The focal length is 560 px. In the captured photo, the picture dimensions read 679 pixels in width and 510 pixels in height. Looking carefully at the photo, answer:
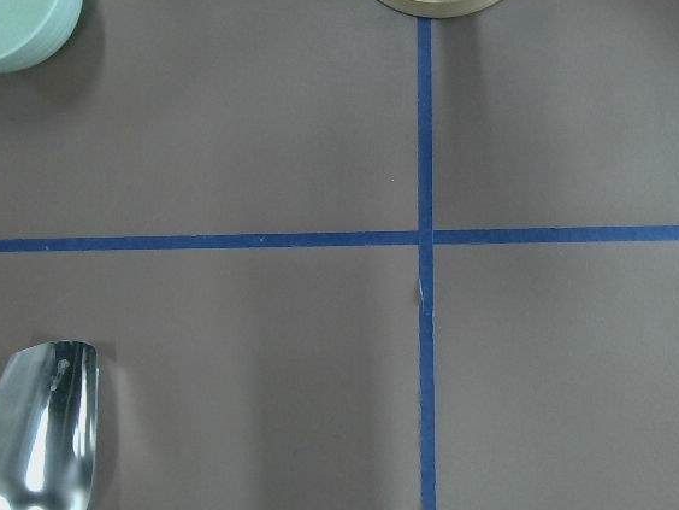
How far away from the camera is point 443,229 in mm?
386

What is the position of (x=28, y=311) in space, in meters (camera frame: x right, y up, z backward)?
(-0.238, -0.043, -0.433)

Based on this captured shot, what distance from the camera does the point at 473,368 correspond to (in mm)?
376

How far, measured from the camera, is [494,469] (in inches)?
14.56

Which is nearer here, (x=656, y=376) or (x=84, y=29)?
(x=656, y=376)

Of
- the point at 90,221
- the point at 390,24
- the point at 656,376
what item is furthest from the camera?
the point at 90,221

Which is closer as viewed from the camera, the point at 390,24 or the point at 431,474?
the point at 431,474

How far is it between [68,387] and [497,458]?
307 millimetres

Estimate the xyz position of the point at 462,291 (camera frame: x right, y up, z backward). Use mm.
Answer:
(85, -25, -381)

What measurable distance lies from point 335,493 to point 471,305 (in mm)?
161

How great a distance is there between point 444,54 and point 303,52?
10.2cm

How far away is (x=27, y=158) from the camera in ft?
1.44

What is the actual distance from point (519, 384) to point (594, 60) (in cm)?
22.7

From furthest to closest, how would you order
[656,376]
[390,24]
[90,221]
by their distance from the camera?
[90,221], [390,24], [656,376]

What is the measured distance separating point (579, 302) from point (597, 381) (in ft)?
0.18

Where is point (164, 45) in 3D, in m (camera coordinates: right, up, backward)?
(-0.133, 0.160, -0.428)

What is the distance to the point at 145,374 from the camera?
414 millimetres

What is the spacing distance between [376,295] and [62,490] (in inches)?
10.09

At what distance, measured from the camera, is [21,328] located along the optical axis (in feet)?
1.42

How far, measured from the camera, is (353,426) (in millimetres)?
387

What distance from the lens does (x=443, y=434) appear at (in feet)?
1.24

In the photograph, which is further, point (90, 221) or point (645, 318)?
point (90, 221)

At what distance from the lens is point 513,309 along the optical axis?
37.5 centimetres
